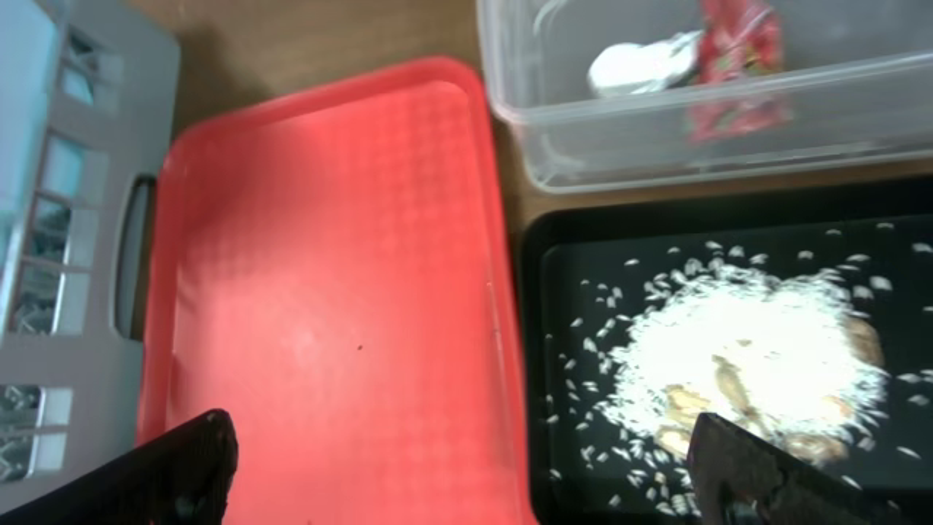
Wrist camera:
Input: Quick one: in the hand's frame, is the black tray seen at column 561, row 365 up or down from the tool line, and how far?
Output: You'd move 116 mm down.
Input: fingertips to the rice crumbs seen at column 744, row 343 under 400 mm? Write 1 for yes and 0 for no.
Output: 1
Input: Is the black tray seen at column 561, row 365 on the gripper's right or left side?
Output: Easy: right.
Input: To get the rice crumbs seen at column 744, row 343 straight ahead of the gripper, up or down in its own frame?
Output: Go down.
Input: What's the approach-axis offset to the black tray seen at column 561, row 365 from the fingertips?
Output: Roughly 177 mm ahead of the tips.
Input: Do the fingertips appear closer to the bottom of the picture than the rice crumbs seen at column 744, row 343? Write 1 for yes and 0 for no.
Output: 1.
